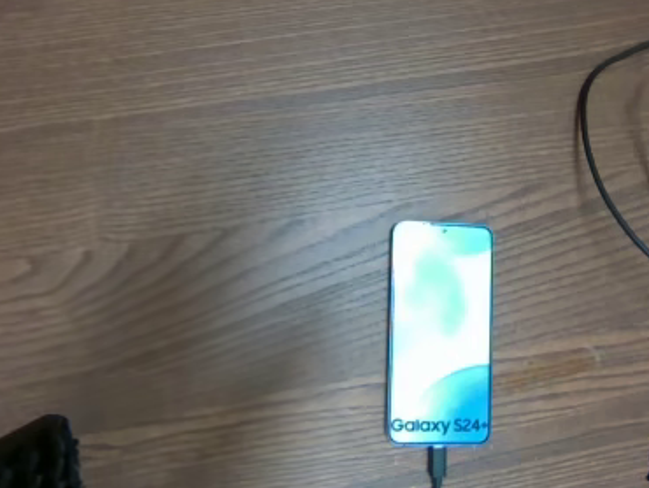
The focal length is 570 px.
How much more forward travel do the fingers need to be level with the phone at column 441, row 330? Answer: ~0.272 m
Where does the phone at column 441, row 330 sit laterally compared with the fingertips? Answer: 0.063 m to the right
